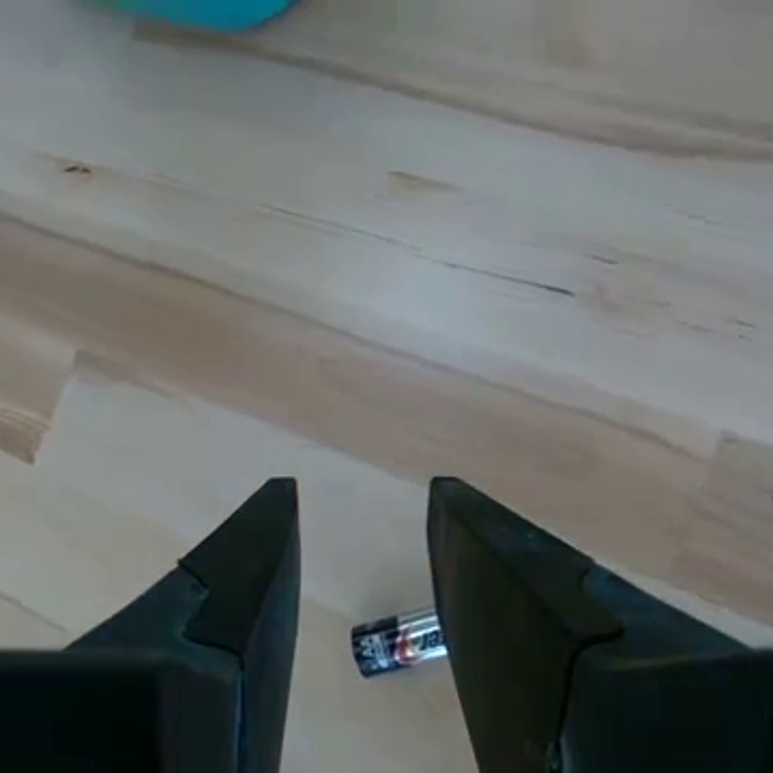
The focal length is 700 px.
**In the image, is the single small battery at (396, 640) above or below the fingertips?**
below

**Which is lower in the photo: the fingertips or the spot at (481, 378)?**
the fingertips

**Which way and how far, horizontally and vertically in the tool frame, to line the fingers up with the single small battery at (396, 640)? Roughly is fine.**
right by 0.02 metres, down by 0.07 metres

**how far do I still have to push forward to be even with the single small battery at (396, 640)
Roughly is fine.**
0.06 metres

